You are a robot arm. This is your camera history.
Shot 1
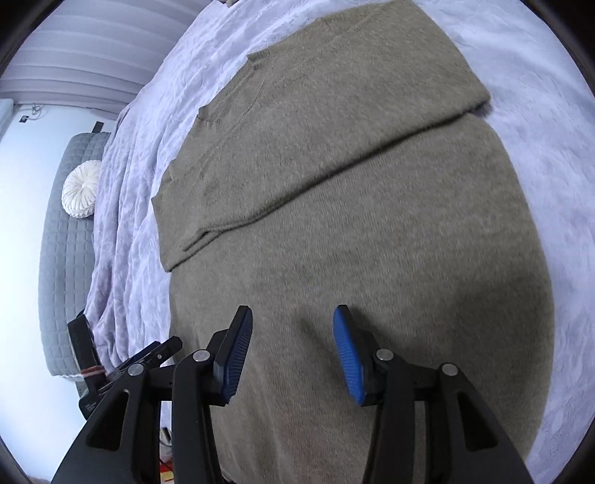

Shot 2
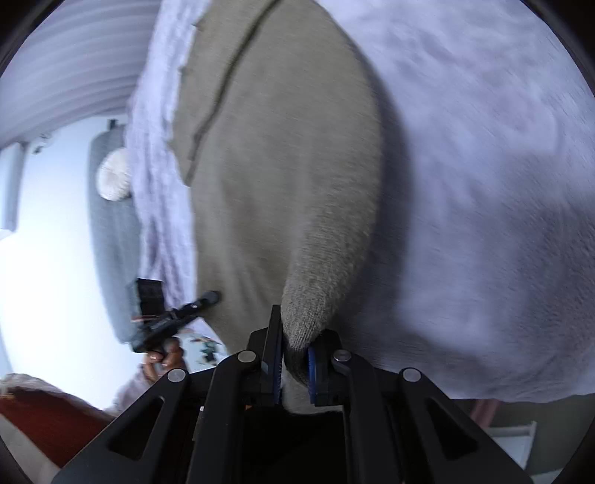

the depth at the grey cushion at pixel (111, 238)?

around 41.2 inches

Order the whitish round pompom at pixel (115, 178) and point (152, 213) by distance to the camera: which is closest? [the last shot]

point (152, 213)

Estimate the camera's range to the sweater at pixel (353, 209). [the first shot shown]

around 5.4 inches

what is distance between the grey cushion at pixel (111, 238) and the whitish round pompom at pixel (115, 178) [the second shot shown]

around 14.0 inches

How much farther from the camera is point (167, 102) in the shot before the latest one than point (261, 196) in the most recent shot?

11.8 inches

